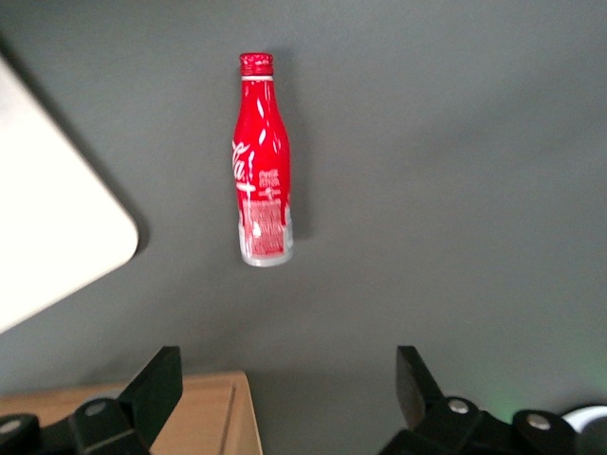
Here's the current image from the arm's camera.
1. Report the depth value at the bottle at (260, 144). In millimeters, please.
302
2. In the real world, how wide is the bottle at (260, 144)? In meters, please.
0.049
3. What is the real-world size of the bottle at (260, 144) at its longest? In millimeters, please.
182
